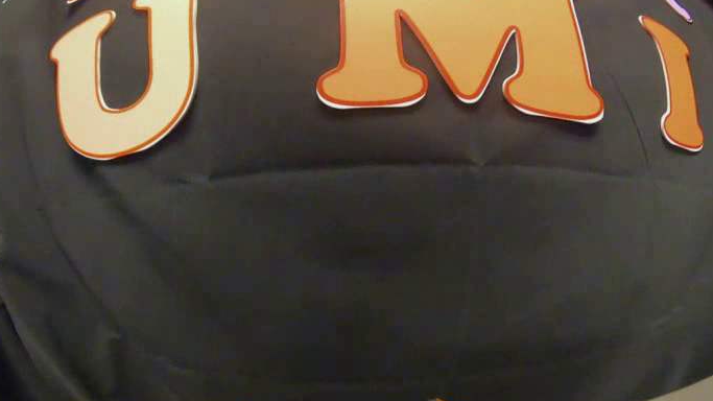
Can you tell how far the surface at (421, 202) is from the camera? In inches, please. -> Roughly 16.7 inches.
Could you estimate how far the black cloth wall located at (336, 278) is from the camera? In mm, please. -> I'd estimate 452 millimetres.
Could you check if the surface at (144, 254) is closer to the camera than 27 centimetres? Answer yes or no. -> No.
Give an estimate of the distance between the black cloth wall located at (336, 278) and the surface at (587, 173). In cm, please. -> ~39.8 centimetres
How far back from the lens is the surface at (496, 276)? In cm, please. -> It's about 44.7 centimetres away.
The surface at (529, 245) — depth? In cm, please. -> 43.6 centimetres from the camera.
